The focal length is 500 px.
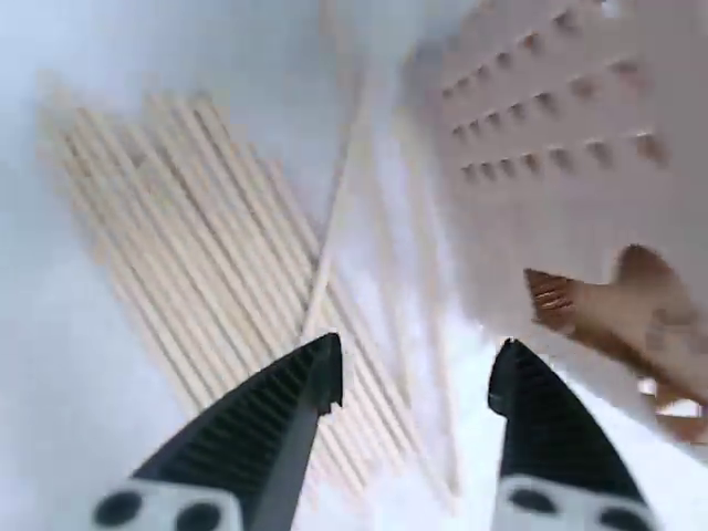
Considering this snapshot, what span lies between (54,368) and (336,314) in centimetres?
11.8

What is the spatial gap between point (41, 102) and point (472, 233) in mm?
180

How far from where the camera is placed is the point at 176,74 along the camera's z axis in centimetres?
20.4

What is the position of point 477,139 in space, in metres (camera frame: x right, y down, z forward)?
(0.041, -0.047, 0.185)

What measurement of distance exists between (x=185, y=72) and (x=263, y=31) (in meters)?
0.037

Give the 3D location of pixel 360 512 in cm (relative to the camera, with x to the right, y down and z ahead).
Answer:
(-0.3, 11.7, 23.7)

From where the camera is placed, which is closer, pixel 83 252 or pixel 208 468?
pixel 208 468

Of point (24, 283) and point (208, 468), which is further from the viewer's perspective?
point (24, 283)

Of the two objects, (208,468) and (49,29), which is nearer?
(208,468)

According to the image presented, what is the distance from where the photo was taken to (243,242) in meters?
0.215

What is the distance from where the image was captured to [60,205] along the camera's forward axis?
0.200 m

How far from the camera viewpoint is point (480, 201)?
19.8 cm

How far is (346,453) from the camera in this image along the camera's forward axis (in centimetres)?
23.1

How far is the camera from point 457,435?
0.794 ft

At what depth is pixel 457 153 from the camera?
204mm

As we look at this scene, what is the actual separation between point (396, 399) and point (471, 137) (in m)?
0.121

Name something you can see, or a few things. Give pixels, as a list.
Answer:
- basket wall (553, 145)

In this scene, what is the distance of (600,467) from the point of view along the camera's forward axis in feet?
0.277
